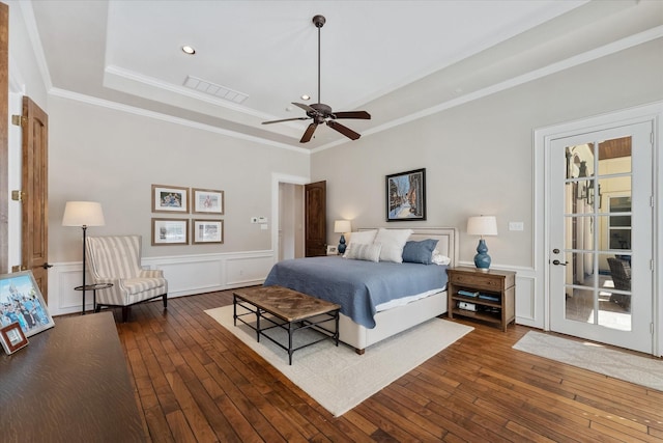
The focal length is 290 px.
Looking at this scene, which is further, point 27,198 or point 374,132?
point 374,132

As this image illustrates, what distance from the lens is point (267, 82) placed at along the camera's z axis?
13.1 ft

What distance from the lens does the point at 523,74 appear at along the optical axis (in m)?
3.50

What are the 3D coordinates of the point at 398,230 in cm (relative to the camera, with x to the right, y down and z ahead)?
(101, 14, 440)

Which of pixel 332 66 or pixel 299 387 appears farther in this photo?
pixel 332 66

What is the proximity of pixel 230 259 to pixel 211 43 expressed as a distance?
3.59m

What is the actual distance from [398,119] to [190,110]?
10.9ft

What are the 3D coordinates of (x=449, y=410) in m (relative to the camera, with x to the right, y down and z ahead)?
(0.80, 1.29, 1.98)

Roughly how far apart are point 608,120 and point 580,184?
0.67 m

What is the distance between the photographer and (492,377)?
7.86ft

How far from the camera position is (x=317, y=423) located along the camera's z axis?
1.85 meters

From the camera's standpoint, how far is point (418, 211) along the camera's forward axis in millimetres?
4668

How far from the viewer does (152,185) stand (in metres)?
4.64

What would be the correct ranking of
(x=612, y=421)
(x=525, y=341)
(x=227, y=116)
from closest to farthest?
1. (x=612, y=421)
2. (x=525, y=341)
3. (x=227, y=116)

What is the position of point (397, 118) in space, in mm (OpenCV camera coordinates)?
(1112, -1734, 4895)

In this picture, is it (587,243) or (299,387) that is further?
(587,243)

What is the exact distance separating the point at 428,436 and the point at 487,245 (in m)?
2.79

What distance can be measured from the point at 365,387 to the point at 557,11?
362 cm

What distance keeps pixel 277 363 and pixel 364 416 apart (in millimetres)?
995

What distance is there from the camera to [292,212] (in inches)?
318

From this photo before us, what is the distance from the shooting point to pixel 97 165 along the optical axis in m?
4.21

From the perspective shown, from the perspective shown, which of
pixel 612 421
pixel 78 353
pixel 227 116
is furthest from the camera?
pixel 227 116

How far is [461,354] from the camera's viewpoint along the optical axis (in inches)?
111
